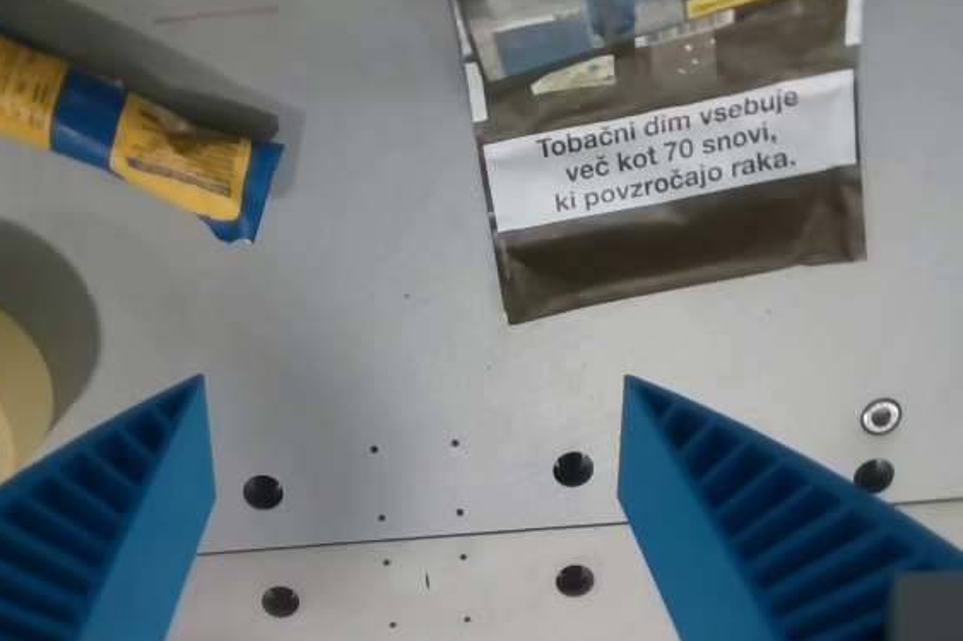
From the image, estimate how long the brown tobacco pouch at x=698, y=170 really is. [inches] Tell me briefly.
The estimated length of the brown tobacco pouch at x=698, y=170 is 5.6 inches.
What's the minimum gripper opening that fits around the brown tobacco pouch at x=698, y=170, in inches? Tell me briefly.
The brown tobacco pouch at x=698, y=170 is roughly 3.8 inches across.
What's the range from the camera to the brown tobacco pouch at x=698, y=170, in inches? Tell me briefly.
In camera coordinates, the brown tobacco pouch at x=698, y=170 has a depth of 15.9 inches.
